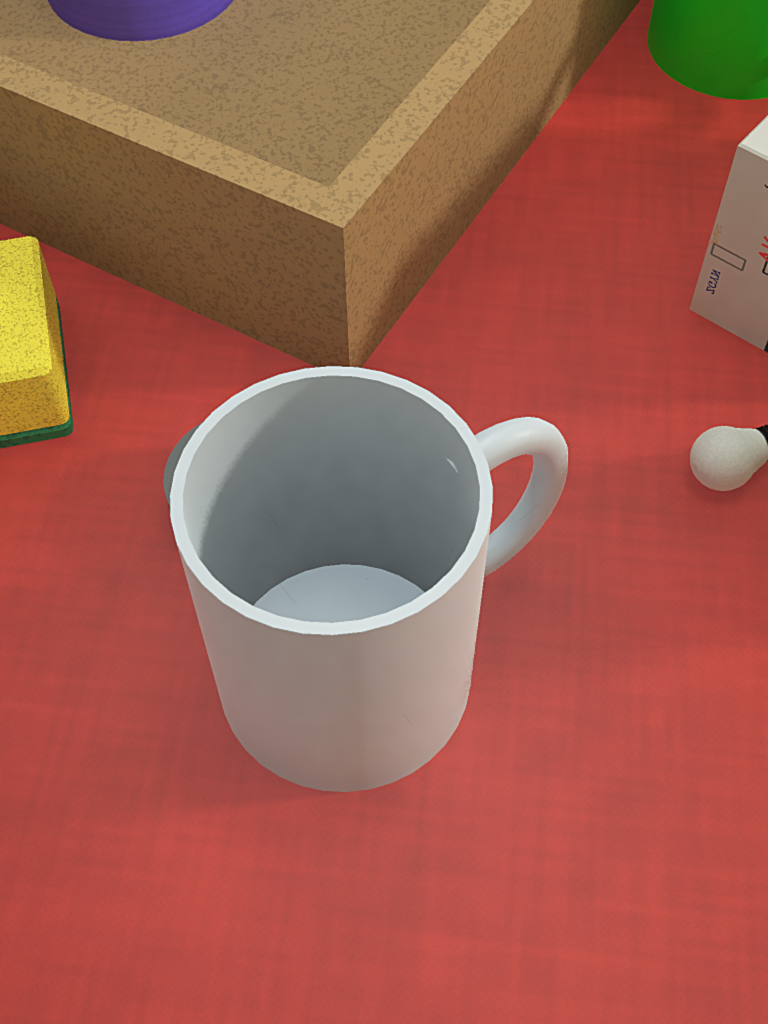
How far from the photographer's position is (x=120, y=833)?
13.88 inches

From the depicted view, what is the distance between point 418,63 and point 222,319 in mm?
165

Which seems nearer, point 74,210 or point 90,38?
point 74,210

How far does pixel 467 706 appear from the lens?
37.3cm

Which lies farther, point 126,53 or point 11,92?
point 126,53

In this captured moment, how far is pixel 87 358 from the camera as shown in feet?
1.472

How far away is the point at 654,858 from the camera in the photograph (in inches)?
13.69

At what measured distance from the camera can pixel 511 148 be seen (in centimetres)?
49.0

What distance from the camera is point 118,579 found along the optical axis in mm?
398

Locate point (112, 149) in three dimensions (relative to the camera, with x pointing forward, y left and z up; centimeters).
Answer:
(41.0, 9.0, 12.1)

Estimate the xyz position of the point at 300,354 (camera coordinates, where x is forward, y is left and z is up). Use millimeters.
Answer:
(445, 30, 57)

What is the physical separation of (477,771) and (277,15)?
36.3cm

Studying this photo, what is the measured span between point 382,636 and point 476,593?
37mm

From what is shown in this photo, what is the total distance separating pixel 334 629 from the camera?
0.906ft

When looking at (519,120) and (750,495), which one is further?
(519,120)

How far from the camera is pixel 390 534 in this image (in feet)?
1.230

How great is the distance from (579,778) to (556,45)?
289 millimetres

